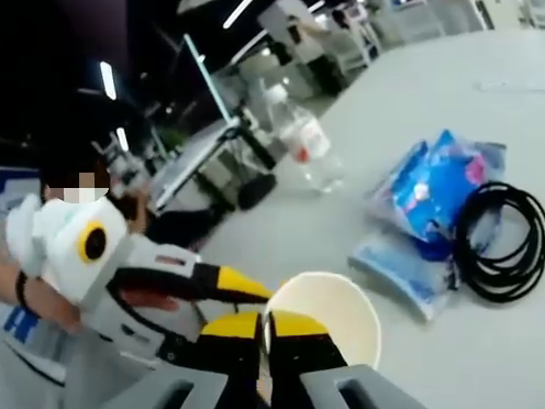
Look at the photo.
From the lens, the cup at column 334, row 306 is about 12.2 cm away.
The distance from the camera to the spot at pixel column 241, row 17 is 339.5 cm.
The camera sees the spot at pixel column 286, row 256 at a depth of 31.2 cm.
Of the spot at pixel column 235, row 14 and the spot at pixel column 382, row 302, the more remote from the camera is the spot at pixel column 235, row 14.
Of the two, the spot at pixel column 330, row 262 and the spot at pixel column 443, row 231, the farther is the spot at pixel column 330, row 262.
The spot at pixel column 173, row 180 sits 46.6 cm from the camera.
